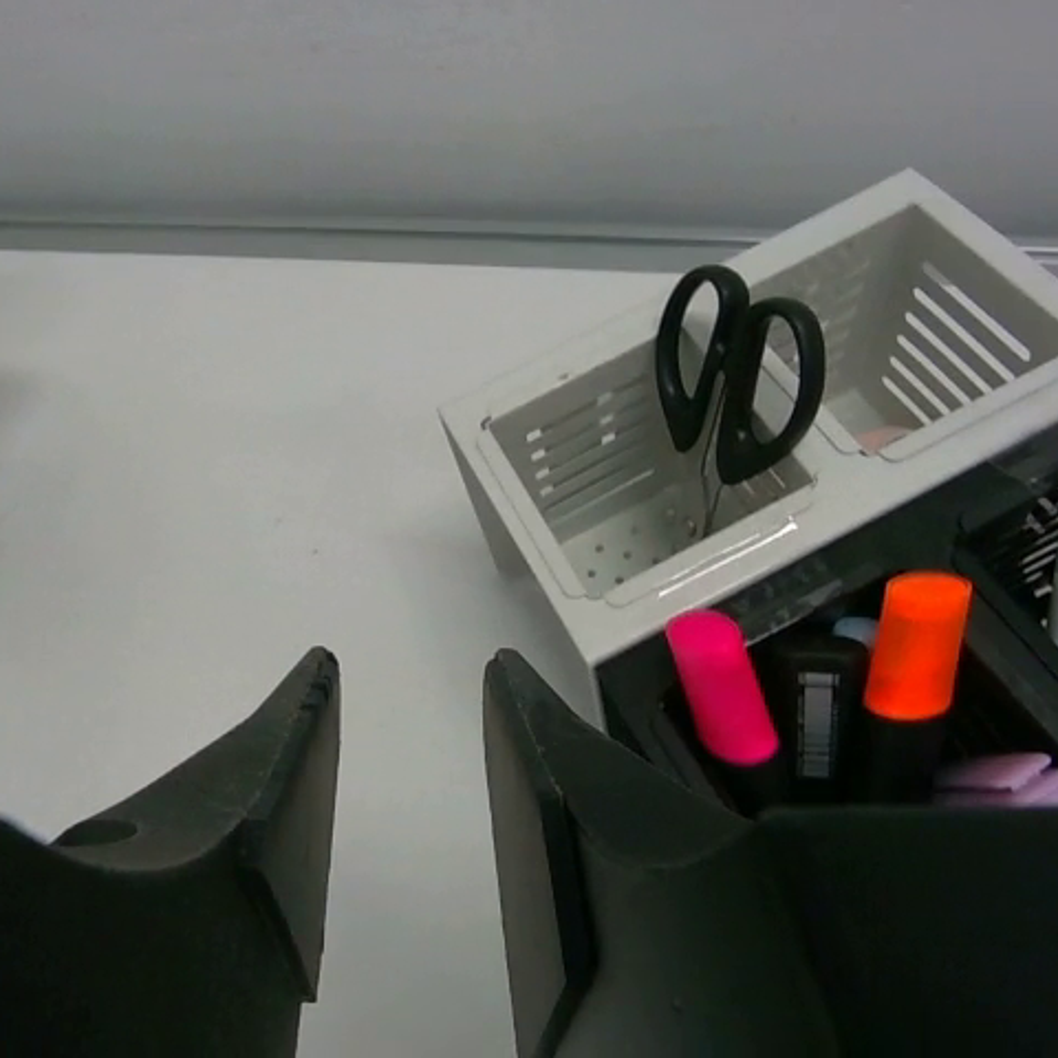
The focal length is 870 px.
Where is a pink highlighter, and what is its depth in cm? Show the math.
Location: (721, 684)
Edges: (693, 722), (764, 697)
Size in the image = √((764 - 693)² + (722 - 697)²) = 75 px
Actual size ≈ 1.8 cm
Distance from the camera = focal length · actual size / size in the image = 870 · 1.8 / 75 = 20.9 cm
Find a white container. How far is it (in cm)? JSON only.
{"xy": [589, 494], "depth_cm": 35.7}
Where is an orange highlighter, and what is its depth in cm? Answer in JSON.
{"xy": [913, 649], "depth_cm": 20.4}
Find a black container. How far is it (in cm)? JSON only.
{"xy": [1032, 578], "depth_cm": 25.1}
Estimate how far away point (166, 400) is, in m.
0.512
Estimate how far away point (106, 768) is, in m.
0.404
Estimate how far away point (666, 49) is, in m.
0.441
